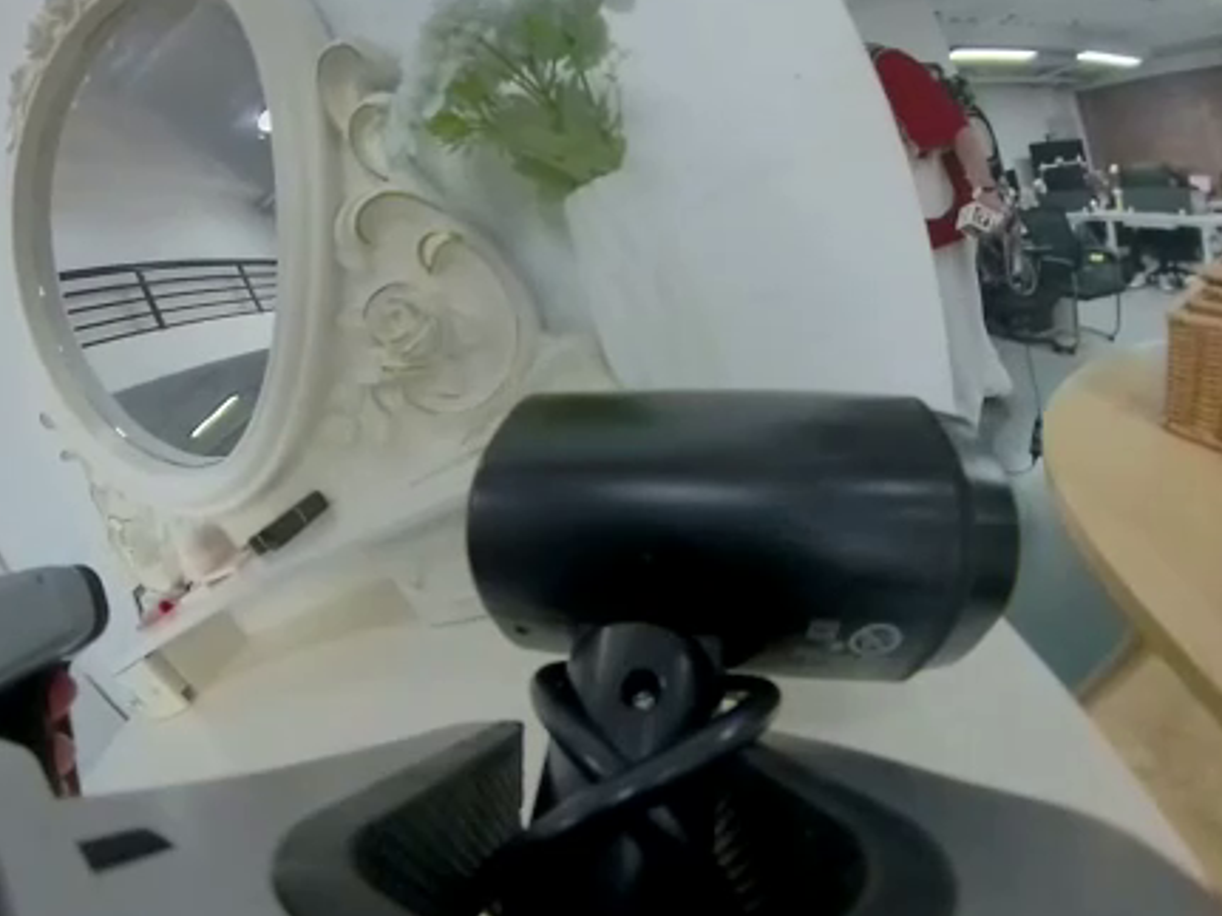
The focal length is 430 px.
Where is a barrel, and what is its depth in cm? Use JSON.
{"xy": [744, 528], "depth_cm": 8.7}
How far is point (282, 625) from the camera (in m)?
0.408
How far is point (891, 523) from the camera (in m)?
0.079
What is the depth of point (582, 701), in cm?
9.1
